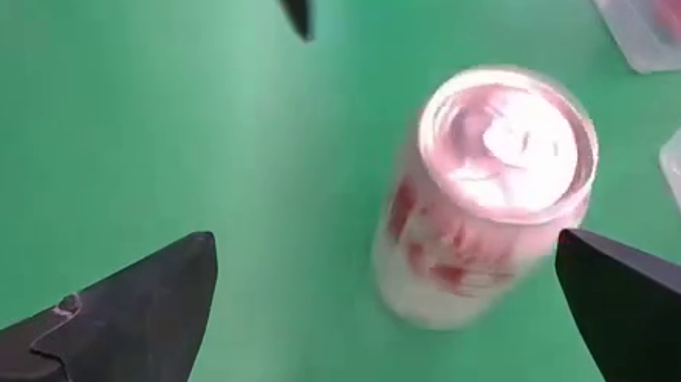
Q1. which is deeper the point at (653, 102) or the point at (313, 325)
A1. The point at (653, 102).

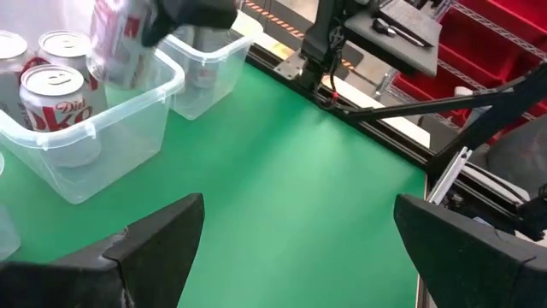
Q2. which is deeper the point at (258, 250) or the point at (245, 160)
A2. The point at (245, 160).

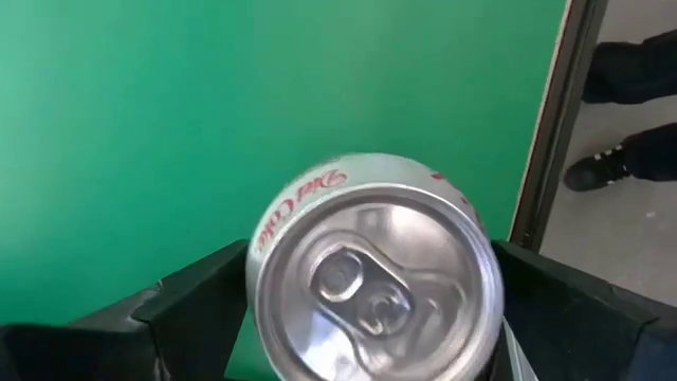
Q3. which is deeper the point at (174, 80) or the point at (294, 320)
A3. The point at (174, 80).

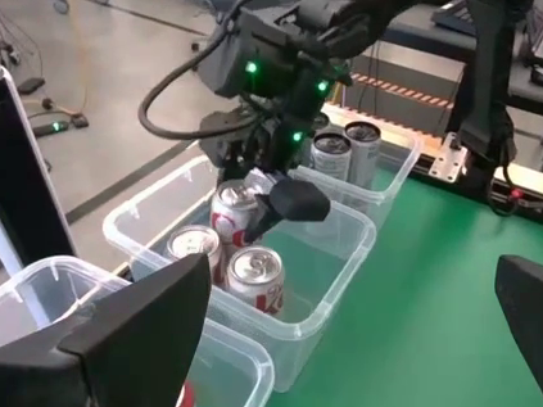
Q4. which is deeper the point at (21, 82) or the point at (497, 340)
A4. The point at (21, 82).

